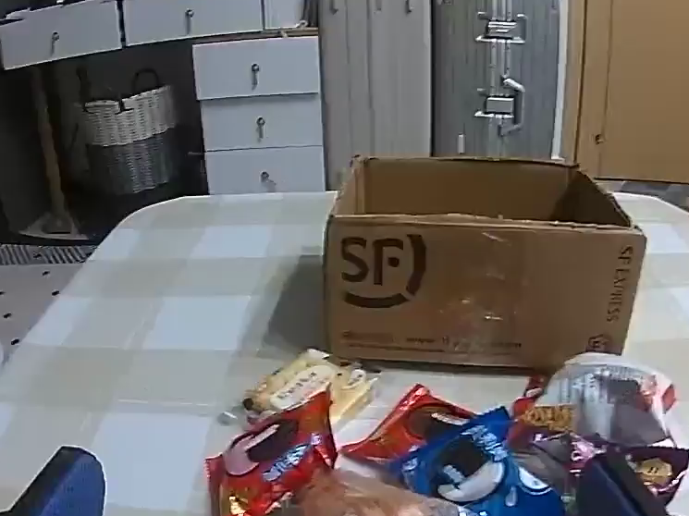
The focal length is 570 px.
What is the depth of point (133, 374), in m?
0.401
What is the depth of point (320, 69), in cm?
151.5
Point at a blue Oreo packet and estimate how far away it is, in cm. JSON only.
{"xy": [465, 466], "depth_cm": 23.3}
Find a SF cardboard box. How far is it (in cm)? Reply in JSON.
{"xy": [449, 262], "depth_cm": 36.3}
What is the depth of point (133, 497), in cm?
30.1
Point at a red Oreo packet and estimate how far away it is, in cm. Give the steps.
Location: (270, 461)
Endpoints: (212, 504), (329, 420)
Apparent size = √((329 − 212)² + (504 − 420)²) = 144 px
Real size ≈ 7.9 cm
Distance = focal length × real size ÷ apparent size = 570 × 7.9 ÷ 144 = 31.3 cm
